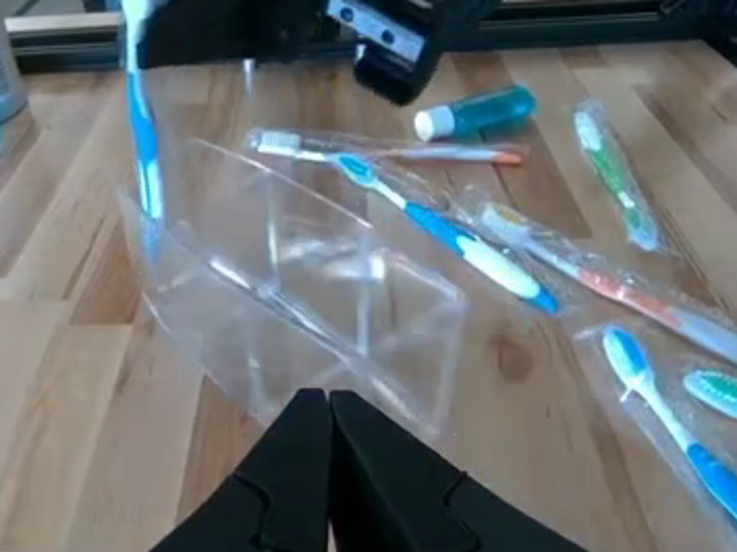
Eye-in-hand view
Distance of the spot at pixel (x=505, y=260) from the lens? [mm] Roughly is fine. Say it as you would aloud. three hundred ninety-three millimetres
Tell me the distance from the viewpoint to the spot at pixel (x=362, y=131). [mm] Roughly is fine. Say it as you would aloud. five hundred thirty-four millimetres
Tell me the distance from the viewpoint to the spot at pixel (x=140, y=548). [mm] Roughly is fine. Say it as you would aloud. two hundred fifty-one millimetres
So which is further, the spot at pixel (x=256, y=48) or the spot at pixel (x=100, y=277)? the spot at pixel (x=100, y=277)
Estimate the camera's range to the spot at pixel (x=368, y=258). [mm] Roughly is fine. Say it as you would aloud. four hundred seven millimetres
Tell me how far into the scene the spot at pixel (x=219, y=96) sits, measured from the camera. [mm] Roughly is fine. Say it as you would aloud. five hundred ninety-three millimetres
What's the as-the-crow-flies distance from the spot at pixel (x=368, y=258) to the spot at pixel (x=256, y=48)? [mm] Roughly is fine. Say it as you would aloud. one hundred forty-nine millimetres
